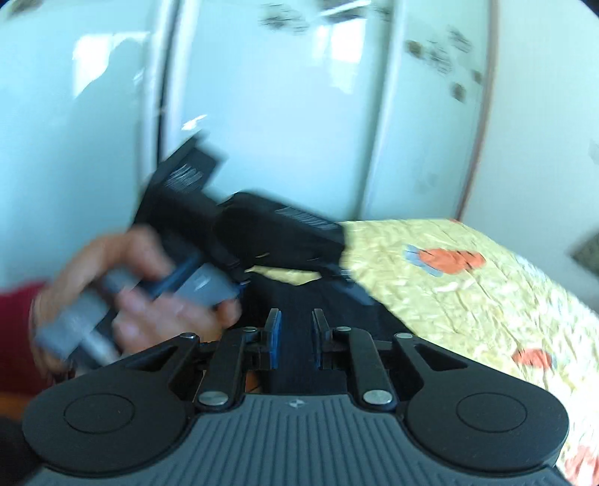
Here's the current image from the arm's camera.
In this image, the depth of pixel (98, 186) is roughly 585 millimetres.
The z-distance from the camera to pixel (422, 136) is 1049 millimetres.
In the real scene, pixel (407, 314) and pixel (422, 136) are separated by 1001 millimetres, point to point.
The Euclidean distance from pixel (432, 72) to pixel (136, 359) measures 1308 millimetres.
Pixel (407, 314) is at a depth of 332 millimetres.
The distance between the lens and pixel (122, 325) is 131 millimetres.
The z-distance from the camera to pixel (432, 72) is 907 millimetres.
Relative to the camera, pixel (514, 277) sits at a depth of 488 millimetres.
